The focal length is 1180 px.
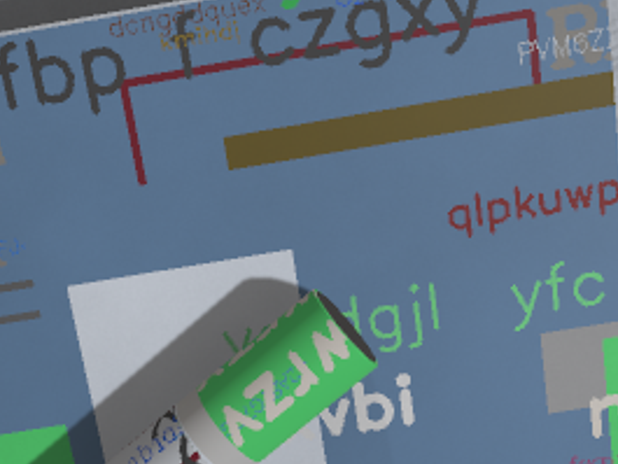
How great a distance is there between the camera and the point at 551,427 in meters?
0.264

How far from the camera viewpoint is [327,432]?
26.2 centimetres

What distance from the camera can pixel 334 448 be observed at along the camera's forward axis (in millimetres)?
263

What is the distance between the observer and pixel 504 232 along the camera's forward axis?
255 millimetres

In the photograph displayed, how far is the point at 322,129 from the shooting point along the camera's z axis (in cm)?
24.9
